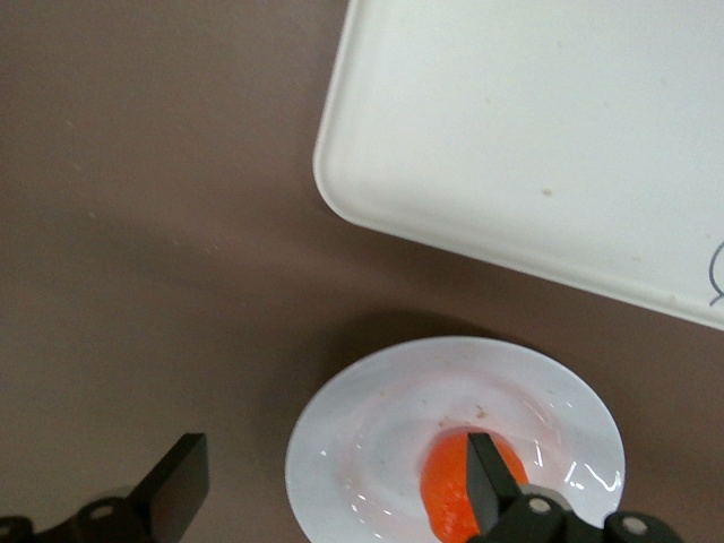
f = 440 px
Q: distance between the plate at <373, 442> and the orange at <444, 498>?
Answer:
around 0.062 m
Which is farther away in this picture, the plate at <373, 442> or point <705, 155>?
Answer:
the plate at <373, 442>
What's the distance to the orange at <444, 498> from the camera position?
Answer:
around 0.284 m
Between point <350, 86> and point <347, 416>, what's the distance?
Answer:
around 0.212 m
